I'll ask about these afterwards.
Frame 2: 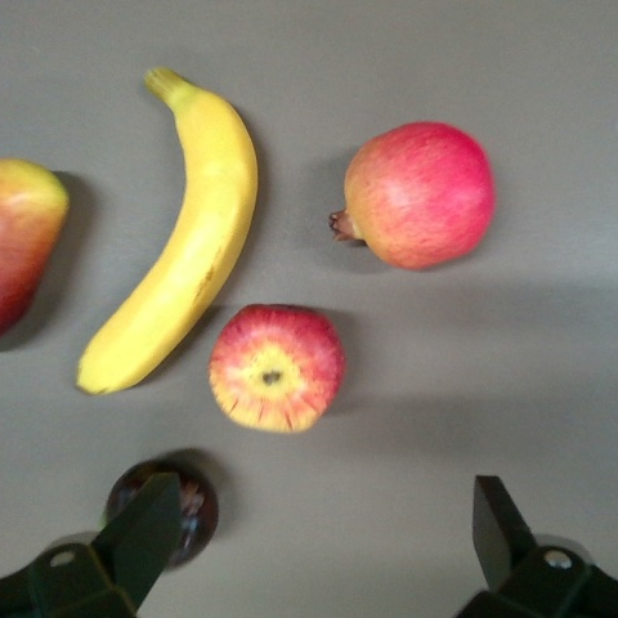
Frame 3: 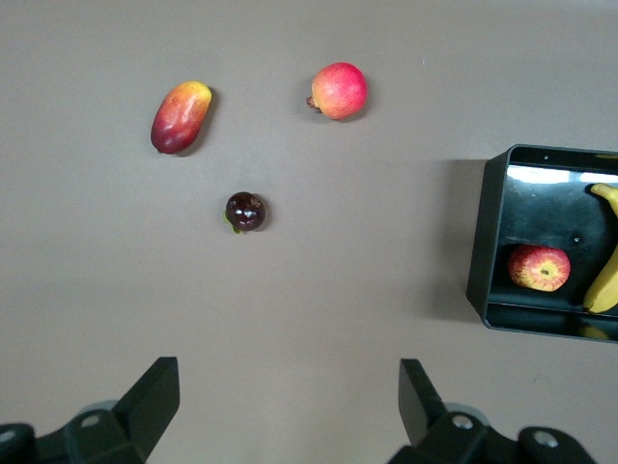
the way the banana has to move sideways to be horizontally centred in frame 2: right.
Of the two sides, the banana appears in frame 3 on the right.
